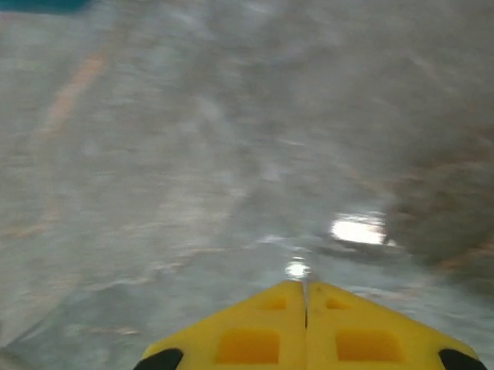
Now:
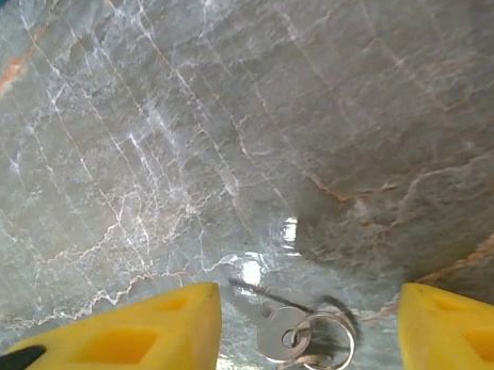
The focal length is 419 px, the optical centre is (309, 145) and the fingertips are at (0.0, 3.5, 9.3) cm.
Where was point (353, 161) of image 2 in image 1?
[381, 154]
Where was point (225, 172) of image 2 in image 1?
[268, 160]
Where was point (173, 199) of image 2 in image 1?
[222, 183]
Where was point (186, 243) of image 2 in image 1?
[232, 222]
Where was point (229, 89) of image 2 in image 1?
[274, 85]
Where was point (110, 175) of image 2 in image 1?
[169, 159]
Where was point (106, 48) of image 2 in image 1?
[169, 47]
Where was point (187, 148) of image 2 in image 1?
[236, 137]
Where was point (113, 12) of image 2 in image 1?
[176, 15]
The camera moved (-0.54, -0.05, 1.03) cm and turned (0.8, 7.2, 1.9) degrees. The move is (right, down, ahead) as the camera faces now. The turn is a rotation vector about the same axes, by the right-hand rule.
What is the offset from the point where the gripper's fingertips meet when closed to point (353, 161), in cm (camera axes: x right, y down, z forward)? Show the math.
Match in image 1: (381, 154)
Lens distortion: small
Without the rotation = (381, 154) rotated by (-0.8, -7.2, -1.9) degrees = (328, 158)
Parallax in x = 328 - 353 = -25 px
Pixels from centre = 328 - 309 = 19 px
Depth = (focal length · move right - pixels from centre · move ahead) / parallax = (419 · (-0.54) - 19 · 1.03) / (-25) = (-226.26 - 19.57) / (-25) = -245.83 / (-25) = 9.8 cm
Right of the camera = (x - centre x) · depth / focal length = (353 - 309) · 9.8 / 419 = 1.0 cm
Down from the camera = (y - centre y) · depth / focal length = (161 - 145) · 9.8 / 419 = 0.4 cm
From the fingertips = (right, down, depth) - fingertips = (1.0, 0.4, 9.8) - (0.0, 3.5, 9.3) = (1.0, -3.1, 0.5) cm
Would the fingertips close on that exact spot? no
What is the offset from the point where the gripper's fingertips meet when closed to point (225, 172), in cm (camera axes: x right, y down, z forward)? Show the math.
Match in image 1: (268, 160)
Lens distortion: small
Without the rotation = (268, 160) rotated by (-0.8, -7.2, -1.9) degrees = (214, 169)
Parallax in x = 214 - 225 = -11 px
Pixels from centre = 214 - 309 = -95 px
Depth = (focal length · move right - pixels from centre · move ahead) / parallax = (419 · (-0.54) - (-95) · 1.03) / (-11) = (-226.26 - (-97.85)) / (-11) = -128.41 / (-11) = 11.7 cm
Right of the camera = (x - centre x) · depth / focal length = (225 - 309) · 11.7 / 419 = -2.3 cm
Down from the camera = (y - centre y) · depth / focal length = (172 - 145) · 11.7 / 419 = 0.8 cm
From the fingertips = (right, down, depth) - fingertips = (-2.3, 0.8, 11.7) - (0.0, 3.5, 9.3) = (-2.3, -2.7, 2.4) cm
Would the fingertips close on that exact spot? no
